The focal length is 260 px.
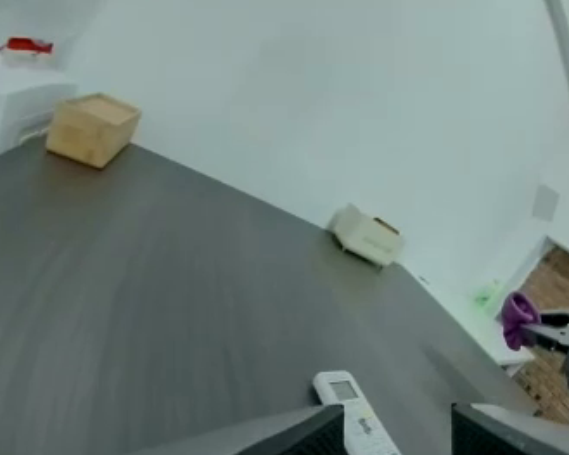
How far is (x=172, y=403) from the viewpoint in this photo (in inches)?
7.39

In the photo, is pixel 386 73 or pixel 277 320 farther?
pixel 386 73

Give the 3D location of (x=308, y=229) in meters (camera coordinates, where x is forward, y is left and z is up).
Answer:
(0.808, -0.071, -0.004)

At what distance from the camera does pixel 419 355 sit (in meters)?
0.405

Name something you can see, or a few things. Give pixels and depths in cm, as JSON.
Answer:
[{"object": "remote control", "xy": [358, 431], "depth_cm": 18.2}]

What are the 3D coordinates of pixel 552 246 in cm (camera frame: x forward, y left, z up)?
(108.5, -167.3, -4.0)

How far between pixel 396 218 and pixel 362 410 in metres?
0.846

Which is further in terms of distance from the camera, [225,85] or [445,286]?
[445,286]

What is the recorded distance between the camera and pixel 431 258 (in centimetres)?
107.8

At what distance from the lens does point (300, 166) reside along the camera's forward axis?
31.25 inches

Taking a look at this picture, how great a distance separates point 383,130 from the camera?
0.785 m

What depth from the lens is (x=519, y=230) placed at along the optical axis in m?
1.173

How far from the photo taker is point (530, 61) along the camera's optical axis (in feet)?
2.330

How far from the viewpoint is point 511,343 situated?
303mm

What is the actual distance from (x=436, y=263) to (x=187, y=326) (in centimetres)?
116.9

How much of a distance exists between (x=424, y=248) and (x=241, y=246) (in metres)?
0.877

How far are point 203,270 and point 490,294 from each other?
1.633m
